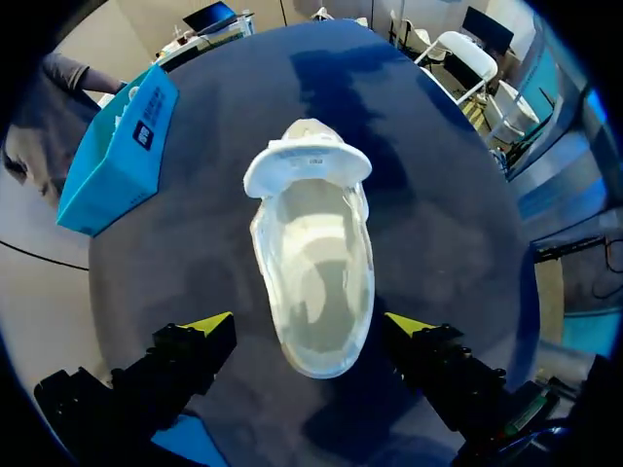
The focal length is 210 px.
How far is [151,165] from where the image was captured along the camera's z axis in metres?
0.290

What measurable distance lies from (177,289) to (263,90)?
40.4 centimetres

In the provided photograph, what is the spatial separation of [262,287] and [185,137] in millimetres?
345

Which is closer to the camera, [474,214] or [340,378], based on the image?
[340,378]

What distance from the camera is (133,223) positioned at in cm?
29.9

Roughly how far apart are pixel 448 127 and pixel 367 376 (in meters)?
0.425

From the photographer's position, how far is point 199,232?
10.82 inches

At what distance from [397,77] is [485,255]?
0.400 metres

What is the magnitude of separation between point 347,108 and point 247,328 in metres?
0.376

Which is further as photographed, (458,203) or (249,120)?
(249,120)

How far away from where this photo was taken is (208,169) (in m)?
0.300

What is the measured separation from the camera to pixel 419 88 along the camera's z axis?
308 millimetres

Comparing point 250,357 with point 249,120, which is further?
point 249,120

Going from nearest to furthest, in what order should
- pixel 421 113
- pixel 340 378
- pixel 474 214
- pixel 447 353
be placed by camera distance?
pixel 447 353
pixel 340 378
pixel 474 214
pixel 421 113

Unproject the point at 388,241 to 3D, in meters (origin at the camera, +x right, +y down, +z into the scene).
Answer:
(0.099, 0.004, 0.244)

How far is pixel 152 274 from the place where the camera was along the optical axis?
0.268 m

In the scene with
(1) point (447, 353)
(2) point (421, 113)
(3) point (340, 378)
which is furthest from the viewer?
(2) point (421, 113)

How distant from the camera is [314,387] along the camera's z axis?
21.0cm

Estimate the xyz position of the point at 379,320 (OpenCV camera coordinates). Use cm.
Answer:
(8.3, 9.9, 22.3)

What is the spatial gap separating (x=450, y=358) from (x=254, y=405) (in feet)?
0.909

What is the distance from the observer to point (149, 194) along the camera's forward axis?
29.5 cm

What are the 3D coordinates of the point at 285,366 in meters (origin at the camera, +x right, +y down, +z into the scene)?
(-0.030, 0.160, 0.221)

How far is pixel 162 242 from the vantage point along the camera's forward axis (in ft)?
0.916
